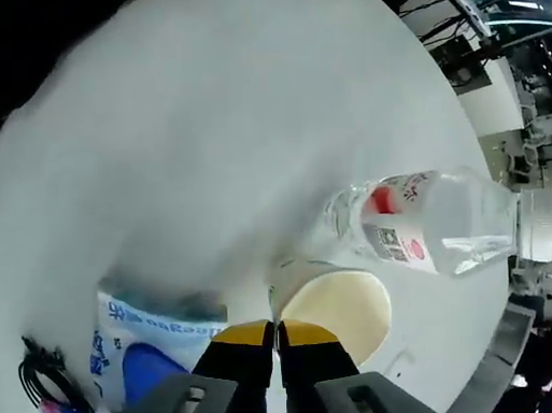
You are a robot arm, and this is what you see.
Which is further off, point x=153, y=110 or point x=248, y=27?
Point x=248, y=27 is the farther one.
I'm trying to figure out how much farther back point x=297, y=85 is than point x=98, y=188. Any idea?
Point x=297, y=85 is 61mm farther back.
At what distance from the camera does point x=267, y=240 appear?
185mm from the camera.
quick q: point x=376, y=74 under 600mm from the cam?
yes
